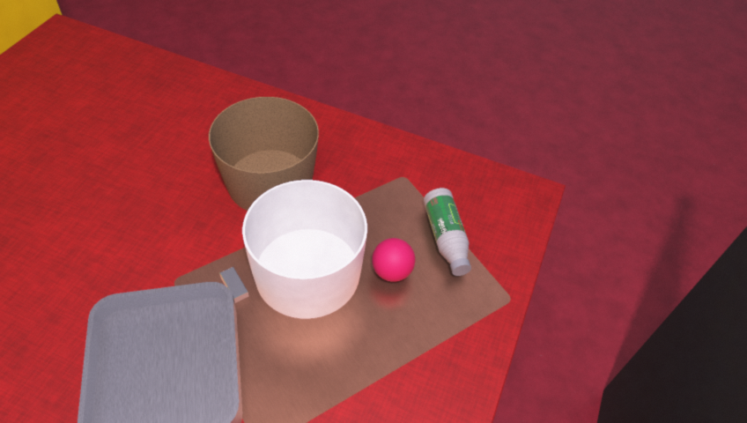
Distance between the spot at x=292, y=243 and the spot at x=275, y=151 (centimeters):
21.1
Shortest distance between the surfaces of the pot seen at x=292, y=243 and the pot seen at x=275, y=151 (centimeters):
2.7
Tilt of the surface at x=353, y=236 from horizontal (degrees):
86
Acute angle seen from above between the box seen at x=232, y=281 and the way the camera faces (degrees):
37
